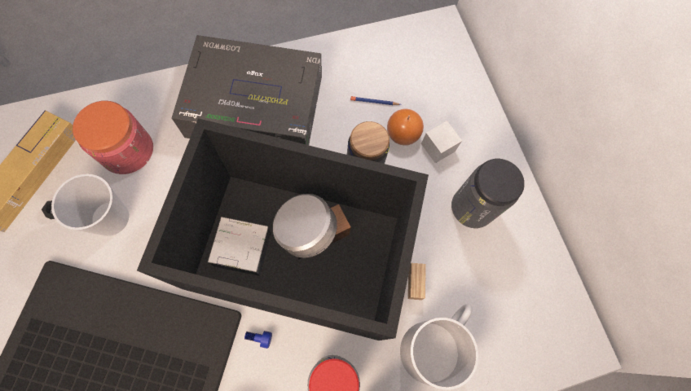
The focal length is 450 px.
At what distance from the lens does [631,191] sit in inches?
22.27

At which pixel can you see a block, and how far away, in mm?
[441, 142], 717 mm

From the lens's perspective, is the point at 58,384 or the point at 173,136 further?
the point at 173,136

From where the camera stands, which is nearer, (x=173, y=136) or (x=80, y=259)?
(x=80, y=259)

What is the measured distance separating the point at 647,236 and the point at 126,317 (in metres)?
0.704

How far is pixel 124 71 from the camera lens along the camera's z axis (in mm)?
1738

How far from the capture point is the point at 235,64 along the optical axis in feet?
2.349

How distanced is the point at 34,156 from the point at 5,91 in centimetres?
132.8

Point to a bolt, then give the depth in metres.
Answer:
(260,338), 0.634 metres

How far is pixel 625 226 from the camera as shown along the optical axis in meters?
0.594

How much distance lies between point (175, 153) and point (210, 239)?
0.530ft

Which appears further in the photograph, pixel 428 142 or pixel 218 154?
pixel 428 142

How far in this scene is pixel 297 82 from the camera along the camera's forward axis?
2.329 feet

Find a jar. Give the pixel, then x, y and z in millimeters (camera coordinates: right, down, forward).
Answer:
(487, 193), at (190, -3, 600)

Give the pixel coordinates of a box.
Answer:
(239, 246)

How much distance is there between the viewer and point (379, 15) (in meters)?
1.870

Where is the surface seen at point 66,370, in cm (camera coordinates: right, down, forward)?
(-38.1, 23.9, 61.5)

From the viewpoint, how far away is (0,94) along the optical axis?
1.685m

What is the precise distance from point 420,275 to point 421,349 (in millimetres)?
105

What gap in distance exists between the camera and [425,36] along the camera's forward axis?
832mm

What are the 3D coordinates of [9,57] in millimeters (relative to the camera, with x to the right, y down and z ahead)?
(-1299, -534, 1738)
